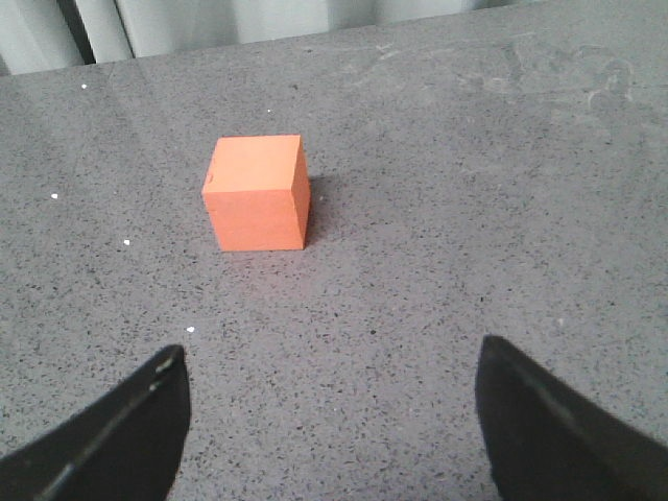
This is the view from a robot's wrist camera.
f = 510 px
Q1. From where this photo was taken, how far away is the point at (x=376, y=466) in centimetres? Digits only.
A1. 26.7

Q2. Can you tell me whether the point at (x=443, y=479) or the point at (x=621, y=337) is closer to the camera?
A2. point at (x=443, y=479)

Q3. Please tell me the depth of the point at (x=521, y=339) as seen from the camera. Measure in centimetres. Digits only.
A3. 30.8

